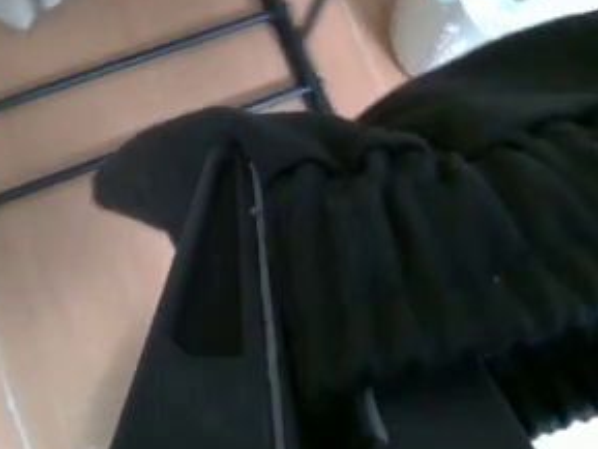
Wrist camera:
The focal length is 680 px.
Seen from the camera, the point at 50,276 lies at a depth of 113.3cm.
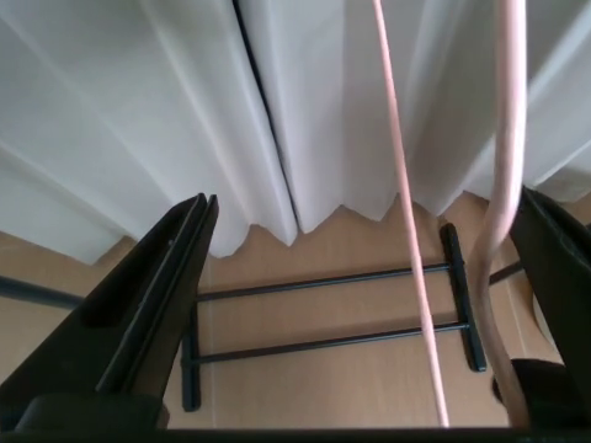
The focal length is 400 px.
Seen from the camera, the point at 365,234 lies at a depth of 117.3cm.
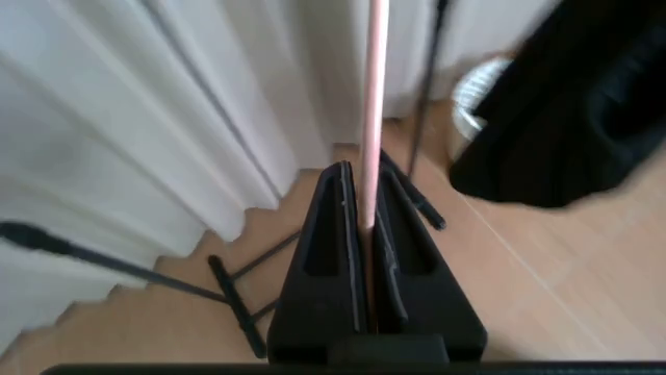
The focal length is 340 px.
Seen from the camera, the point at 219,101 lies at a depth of 76.3cm.
